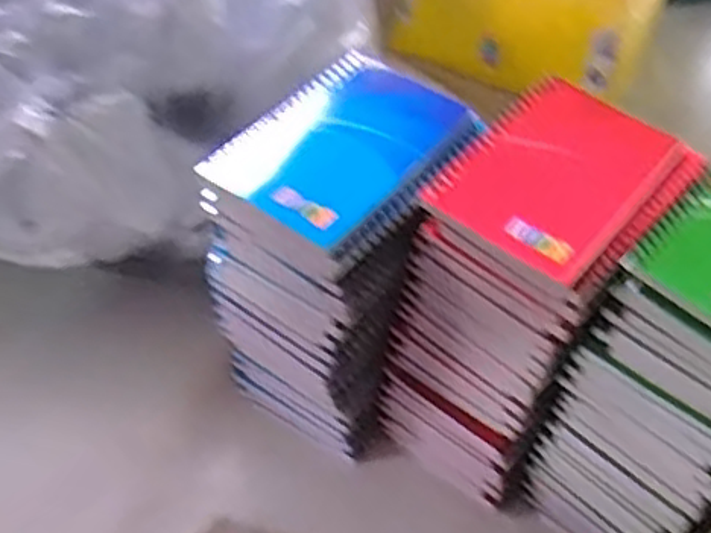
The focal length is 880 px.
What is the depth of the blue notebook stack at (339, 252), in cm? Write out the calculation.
Endpoints: (373, 57), (250, 399)
Actual size ≈ 21.5 cm
Apparent size = √((373 - 250)² + (399 - 57)²) = 363 px
Distance = focal length × actual size / apparent size = 880 × 21.5 / 363 = 52.1 cm
